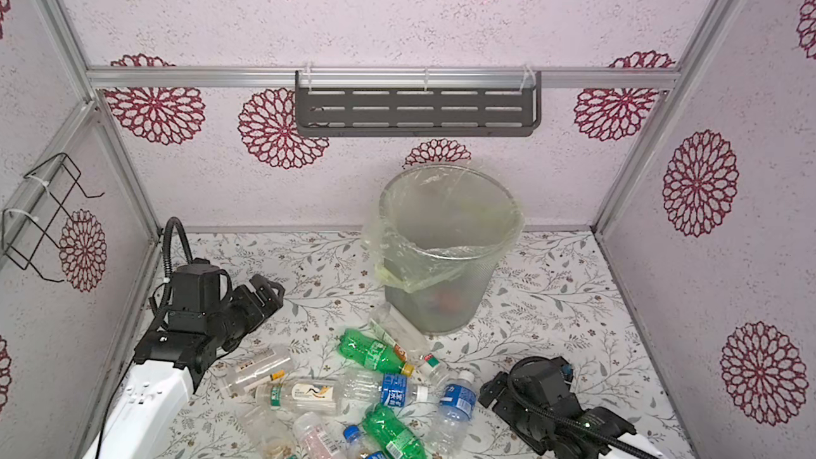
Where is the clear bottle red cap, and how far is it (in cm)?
(324, 443), 82.7 cm
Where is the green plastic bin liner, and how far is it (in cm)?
(414, 242), 82.0 cm
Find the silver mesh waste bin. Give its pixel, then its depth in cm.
(443, 245), 81.2 cm
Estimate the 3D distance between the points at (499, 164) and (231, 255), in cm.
69.7
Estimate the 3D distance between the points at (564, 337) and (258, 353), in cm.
66.6
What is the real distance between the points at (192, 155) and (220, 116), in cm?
13.3
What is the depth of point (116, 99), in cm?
99.5
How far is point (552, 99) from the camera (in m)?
1.012
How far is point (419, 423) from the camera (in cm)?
90.8
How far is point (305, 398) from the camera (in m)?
0.880
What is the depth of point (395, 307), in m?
1.012
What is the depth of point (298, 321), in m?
1.053
